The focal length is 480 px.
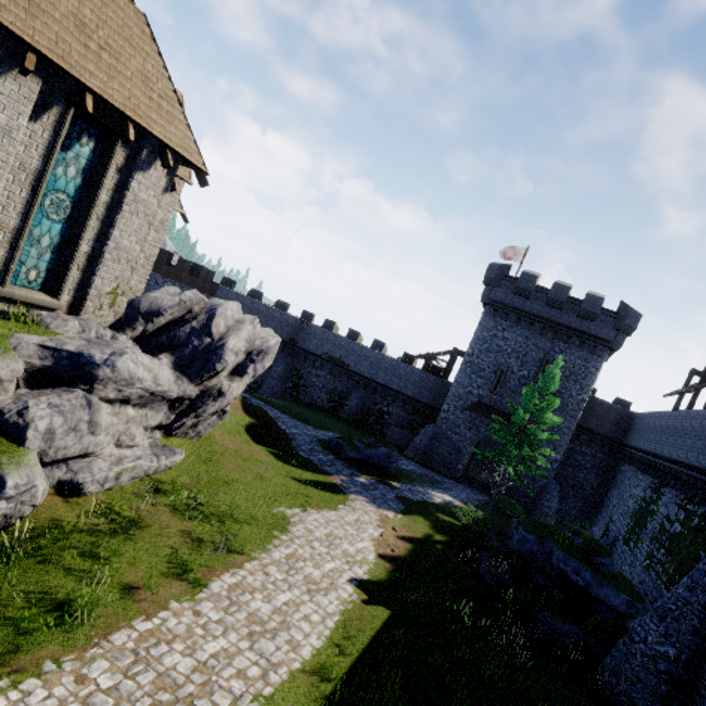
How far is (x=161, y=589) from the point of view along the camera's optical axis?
1086cm

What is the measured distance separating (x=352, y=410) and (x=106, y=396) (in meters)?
31.3

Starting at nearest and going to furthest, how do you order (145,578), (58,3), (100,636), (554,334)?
(100,636)
(145,578)
(58,3)
(554,334)

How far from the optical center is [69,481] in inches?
475

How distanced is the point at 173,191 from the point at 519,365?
27.0 m

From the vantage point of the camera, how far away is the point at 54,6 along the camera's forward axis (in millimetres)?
12134

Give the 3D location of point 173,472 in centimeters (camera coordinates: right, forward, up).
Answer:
(-572, 1586, -396)

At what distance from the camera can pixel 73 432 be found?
1191cm

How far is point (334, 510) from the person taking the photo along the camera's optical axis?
1994 cm

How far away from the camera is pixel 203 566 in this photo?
1226 centimetres

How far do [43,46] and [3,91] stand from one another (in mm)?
1318

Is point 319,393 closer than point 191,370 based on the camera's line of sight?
No

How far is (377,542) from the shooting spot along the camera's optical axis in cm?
1842

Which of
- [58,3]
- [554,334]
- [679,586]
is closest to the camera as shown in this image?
[58,3]

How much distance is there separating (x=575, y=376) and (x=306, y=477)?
22.8 meters

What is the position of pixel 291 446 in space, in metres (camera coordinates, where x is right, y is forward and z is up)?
(-3.23, 26.08, -5.16)

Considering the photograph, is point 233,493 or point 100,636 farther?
point 233,493

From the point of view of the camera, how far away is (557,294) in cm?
3485

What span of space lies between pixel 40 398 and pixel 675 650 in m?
18.0

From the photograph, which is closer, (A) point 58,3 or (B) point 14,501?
(B) point 14,501

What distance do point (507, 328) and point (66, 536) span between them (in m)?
32.5

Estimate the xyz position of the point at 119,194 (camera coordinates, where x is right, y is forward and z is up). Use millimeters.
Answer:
(-6560, 14699, 4461)

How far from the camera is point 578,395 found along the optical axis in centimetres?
3422
